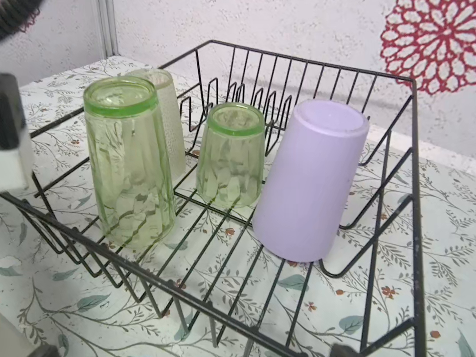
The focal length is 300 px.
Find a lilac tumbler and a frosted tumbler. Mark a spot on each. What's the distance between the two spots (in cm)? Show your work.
Lilac tumbler: at (312, 173), depth ~ 24.5 cm
Frosted tumbler: at (230, 173), depth ~ 32.5 cm
Difference in the image plane ~ 5.9 cm
Depth difference = 32.5 - 24.5 = 8.0 cm
Straight-line distance = sqrt(difference in the image plane**2 + depth difference**2) = sqrt(5.9**2 + 8.0**2) = 9.9 cm
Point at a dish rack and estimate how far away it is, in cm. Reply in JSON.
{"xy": [277, 80], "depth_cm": 62.7}
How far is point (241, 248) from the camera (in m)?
0.342
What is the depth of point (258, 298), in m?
0.296
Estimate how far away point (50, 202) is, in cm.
38.7
